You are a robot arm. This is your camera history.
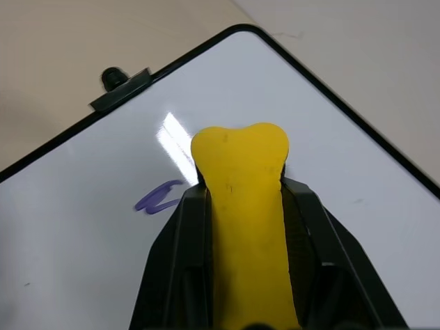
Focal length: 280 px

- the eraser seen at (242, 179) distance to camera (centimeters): 9.5
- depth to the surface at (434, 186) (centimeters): 11.1
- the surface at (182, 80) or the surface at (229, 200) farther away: surface at (182, 80)
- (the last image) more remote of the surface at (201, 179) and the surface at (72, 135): surface at (72, 135)
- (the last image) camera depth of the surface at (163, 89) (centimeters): 13.4
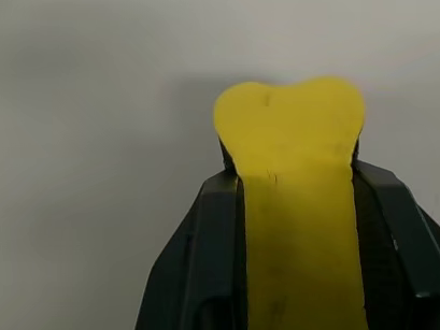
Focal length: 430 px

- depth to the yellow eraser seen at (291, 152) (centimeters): 8.9
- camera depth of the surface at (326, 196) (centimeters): 8.5
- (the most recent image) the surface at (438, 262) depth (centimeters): 6.2
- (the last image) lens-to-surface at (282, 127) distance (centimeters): 9.2
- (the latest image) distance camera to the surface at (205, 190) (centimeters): 8.0
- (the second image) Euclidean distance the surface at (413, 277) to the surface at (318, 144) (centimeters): 3.7
